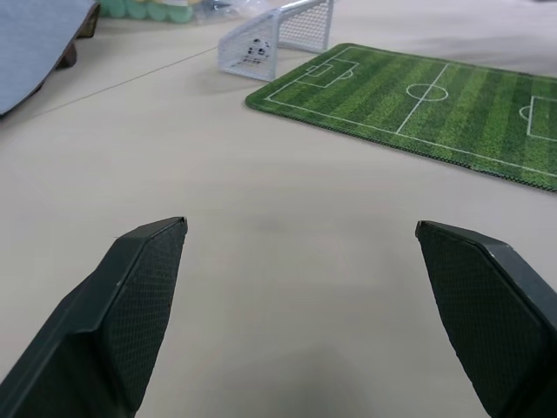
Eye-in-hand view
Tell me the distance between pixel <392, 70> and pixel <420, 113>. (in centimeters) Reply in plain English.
Measured point to point, pixel <392, 70> and pixel <420, 113> are 9.1 centimeters apart.

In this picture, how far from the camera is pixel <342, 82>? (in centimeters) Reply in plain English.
The distance from the camera to pixel <342, 82> is 29.3 centimeters.

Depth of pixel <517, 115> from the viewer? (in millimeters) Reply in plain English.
Seen from the camera, pixel <517, 115> lies at a depth of 243 millimeters.

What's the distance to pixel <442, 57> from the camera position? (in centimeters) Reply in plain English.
The depth of pixel <442, 57> is 35.2 centimeters.

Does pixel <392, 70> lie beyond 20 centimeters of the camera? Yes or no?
yes

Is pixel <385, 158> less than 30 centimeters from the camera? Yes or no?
yes

